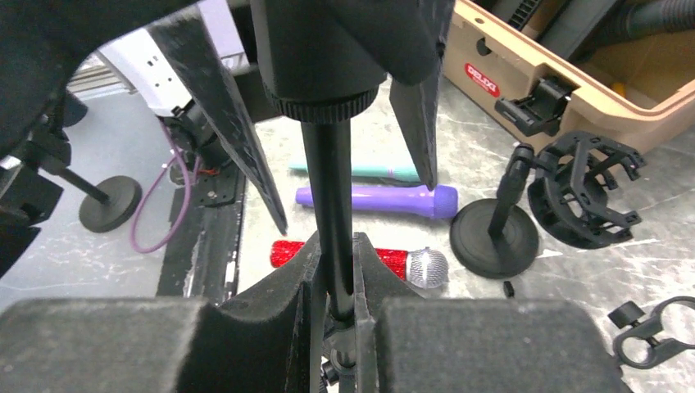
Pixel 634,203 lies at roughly 18.1 inches from the camera.
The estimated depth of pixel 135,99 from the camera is 30.8 inches.
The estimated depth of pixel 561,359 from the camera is 1.2 inches.
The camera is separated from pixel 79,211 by 24.2 inches.
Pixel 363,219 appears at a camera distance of 20.5 inches.
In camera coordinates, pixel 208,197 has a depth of 23.0 inches.
